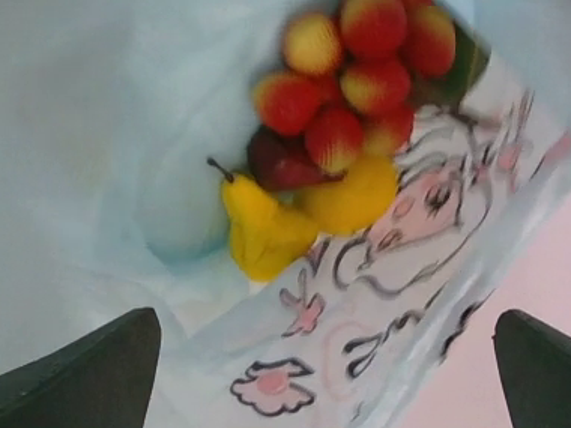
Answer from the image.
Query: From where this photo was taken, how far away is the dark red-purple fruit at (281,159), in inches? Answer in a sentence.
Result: Seen from the camera, the dark red-purple fruit at (281,159) lies at a depth of 14.5 inches.
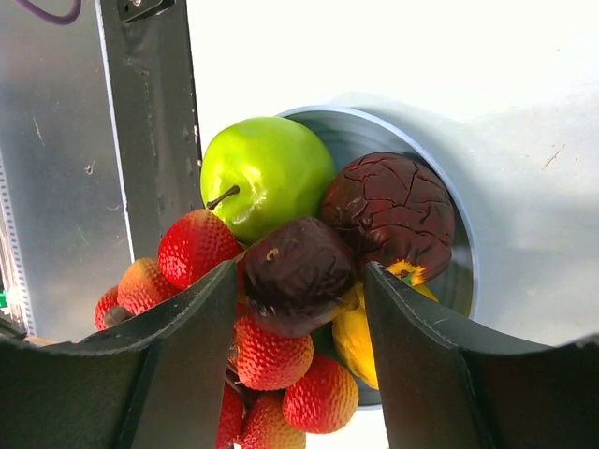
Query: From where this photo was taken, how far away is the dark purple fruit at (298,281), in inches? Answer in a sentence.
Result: Seen from the camera, the dark purple fruit at (298,281) lies at a depth of 5.7 inches.
